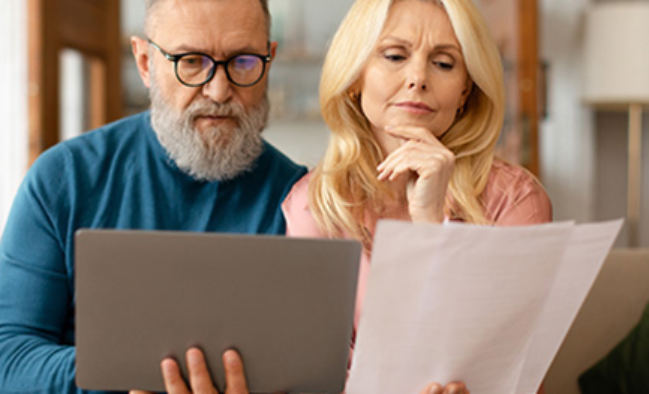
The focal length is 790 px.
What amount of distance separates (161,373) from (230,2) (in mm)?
640

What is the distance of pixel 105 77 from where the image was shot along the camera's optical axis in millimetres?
2950

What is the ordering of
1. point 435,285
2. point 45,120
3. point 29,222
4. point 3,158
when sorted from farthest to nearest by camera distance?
point 3,158
point 45,120
point 29,222
point 435,285

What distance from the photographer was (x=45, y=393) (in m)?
1.12

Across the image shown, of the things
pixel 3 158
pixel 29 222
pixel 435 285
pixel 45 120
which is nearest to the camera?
pixel 435 285

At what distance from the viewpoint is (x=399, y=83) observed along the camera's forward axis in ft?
4.05

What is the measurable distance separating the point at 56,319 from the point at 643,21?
2754mm

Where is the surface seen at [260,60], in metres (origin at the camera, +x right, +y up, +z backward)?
(-0.11, 0.23, -1.31)

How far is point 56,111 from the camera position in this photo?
8.28ft

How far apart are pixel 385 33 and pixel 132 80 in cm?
396

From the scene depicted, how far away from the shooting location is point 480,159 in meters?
1.32

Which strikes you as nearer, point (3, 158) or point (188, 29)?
point (188, 29)

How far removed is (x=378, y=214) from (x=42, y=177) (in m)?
0.55

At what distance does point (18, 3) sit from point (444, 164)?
2.54 m

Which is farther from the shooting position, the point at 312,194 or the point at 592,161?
the point at 592,161

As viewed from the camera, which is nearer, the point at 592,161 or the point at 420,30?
the point at 420,30

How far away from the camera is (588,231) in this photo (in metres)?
0.89

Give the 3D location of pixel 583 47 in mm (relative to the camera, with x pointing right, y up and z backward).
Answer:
(1096, 634, -3341)

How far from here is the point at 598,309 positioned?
1622 mm

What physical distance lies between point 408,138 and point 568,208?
94.7 inches

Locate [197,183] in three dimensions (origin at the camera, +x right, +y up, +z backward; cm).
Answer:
(-22, 2, -134)

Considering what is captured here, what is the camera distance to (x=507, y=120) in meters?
2.92

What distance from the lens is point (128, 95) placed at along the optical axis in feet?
16.0
